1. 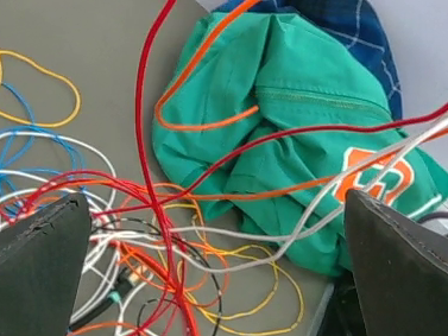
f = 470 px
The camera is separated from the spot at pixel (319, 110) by 0.448 meters.
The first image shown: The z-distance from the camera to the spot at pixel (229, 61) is 0.459 meters.
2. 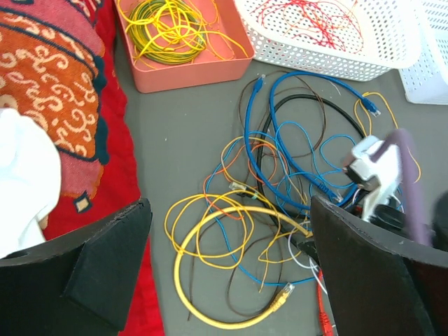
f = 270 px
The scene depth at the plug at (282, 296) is 0.372 meters.
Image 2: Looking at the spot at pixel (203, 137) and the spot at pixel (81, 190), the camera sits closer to the spot at pixel (81, 190).
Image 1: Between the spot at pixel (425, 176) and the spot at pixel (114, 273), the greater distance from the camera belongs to the spot at pixel (425, 176).
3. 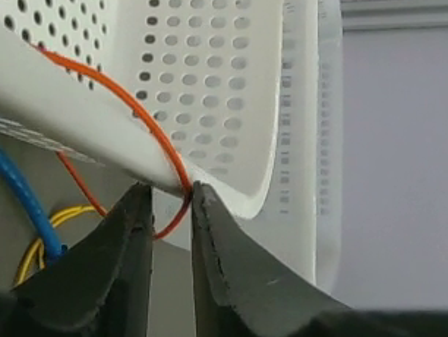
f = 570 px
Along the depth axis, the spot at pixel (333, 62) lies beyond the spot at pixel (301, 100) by 0.331 meters.
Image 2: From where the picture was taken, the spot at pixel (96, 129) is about 0.298 meters away.
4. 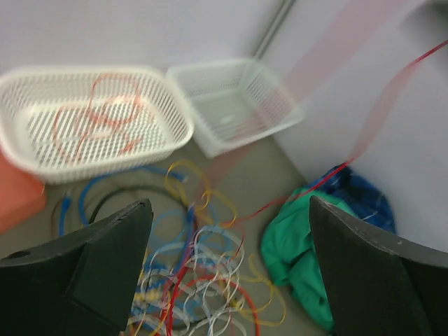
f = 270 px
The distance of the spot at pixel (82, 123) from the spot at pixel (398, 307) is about 0.669 meters.
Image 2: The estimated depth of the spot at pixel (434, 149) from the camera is 0.549 meters.
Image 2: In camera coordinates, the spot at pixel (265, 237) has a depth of 0.402 meters.
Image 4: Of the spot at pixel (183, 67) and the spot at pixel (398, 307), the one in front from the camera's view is the spot at pixel (398, 307).
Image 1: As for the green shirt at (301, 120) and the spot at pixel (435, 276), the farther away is the green shirt at (301, 120).
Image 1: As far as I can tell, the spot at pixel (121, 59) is 0.517 meters from the camera.
